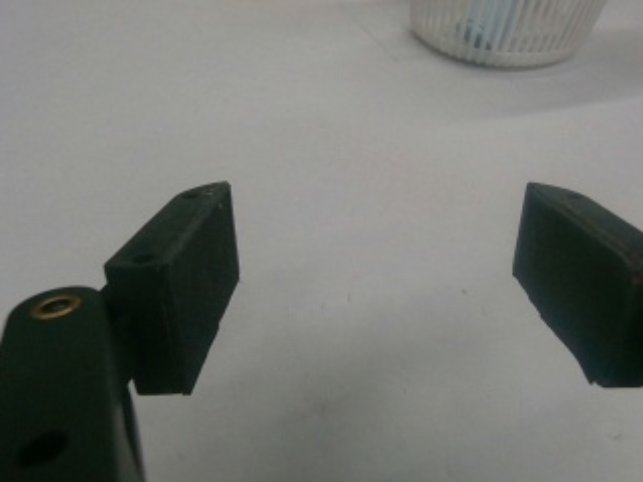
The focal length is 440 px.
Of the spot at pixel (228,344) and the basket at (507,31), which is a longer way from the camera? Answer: basket at (507,31)
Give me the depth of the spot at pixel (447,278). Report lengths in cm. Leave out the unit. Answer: 16.1
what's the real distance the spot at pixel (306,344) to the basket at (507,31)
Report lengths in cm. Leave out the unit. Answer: 22.7
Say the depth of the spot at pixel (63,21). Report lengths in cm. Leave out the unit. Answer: 28.8
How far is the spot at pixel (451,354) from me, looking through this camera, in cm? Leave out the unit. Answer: 14.0
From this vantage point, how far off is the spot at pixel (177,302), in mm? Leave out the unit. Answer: 78
